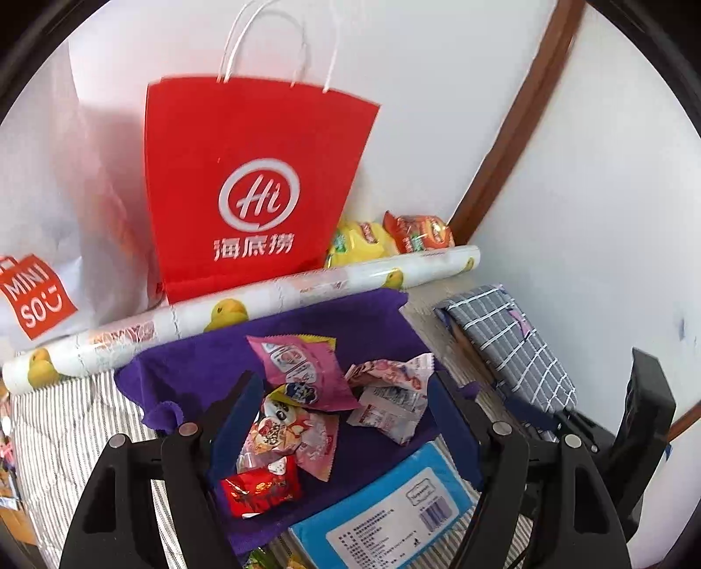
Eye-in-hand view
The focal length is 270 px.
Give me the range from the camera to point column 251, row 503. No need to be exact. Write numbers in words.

Sixteen centimetres.

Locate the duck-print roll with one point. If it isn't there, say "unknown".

column 246, row 307

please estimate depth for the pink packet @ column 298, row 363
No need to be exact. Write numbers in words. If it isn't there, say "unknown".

Twenty-three centimetres.

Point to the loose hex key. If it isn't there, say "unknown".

unknown

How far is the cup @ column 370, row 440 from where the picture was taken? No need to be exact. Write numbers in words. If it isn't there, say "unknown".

unknown

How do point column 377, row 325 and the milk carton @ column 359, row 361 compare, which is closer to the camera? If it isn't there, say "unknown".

unknown

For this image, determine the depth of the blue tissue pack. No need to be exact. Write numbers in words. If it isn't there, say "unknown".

Seventeen centimetres.

